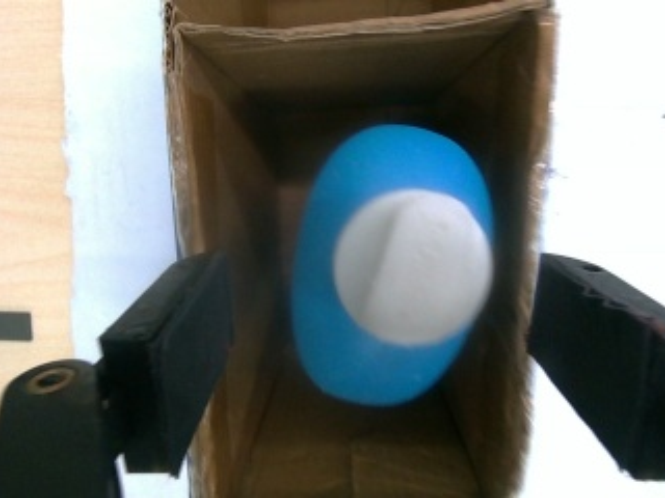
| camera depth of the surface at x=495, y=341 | 143 millimetres |
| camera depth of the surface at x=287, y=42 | 119 millimetres |
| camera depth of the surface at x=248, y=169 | 196 millimetres |
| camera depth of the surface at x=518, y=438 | 133 millimetres |
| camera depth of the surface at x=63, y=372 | 64 millimetres |
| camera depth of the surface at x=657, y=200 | 277 millimetres |
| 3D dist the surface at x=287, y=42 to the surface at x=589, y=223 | 239 millimetres |
